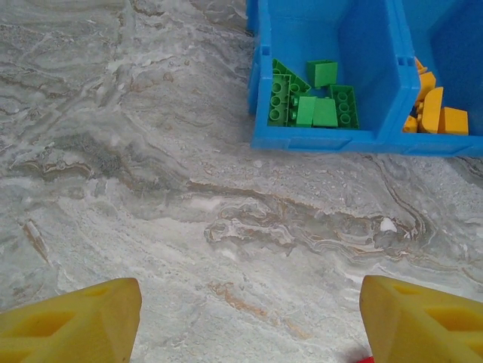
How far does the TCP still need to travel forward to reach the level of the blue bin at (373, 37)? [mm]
About 316 mm
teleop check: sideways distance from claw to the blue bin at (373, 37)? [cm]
14.5 cm to the right
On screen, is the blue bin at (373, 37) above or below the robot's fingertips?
Above
